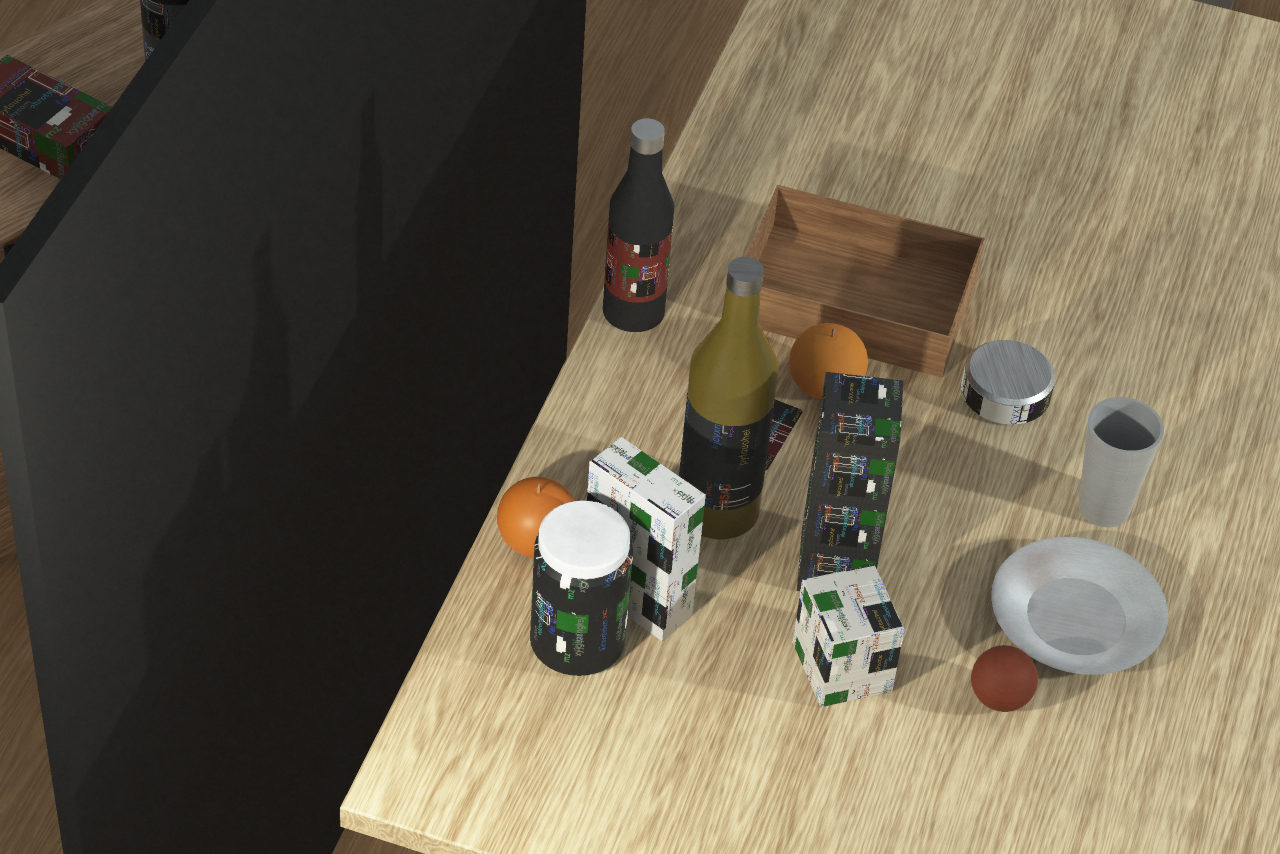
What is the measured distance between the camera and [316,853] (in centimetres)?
336.7

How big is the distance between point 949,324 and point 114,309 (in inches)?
34.98

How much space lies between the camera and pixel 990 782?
2.451 metres

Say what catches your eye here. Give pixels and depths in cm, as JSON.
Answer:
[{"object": "can", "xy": [1007, 382], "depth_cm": 271.9}, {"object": "ball", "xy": [1004, 678], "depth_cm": 246.2}]

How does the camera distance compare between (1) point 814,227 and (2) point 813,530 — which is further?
(1) point 814,227

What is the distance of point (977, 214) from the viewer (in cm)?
292.4

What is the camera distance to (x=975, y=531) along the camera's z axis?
2.639 meters

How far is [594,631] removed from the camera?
8.047 feet

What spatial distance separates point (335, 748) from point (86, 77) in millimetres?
892

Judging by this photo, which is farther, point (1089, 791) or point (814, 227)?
point (814, 227)

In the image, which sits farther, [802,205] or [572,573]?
[802,205]

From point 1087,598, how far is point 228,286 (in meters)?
0.803

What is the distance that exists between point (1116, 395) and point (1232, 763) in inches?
16.89

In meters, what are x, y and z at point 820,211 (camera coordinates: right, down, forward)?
(0.177, -0.211, 2.861)

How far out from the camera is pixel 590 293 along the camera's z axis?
4096 mm

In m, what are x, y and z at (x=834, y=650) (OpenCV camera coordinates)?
(0.162, 0.187, 2.437)

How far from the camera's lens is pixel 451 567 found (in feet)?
11.876

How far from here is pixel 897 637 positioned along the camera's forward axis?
8.043 feet
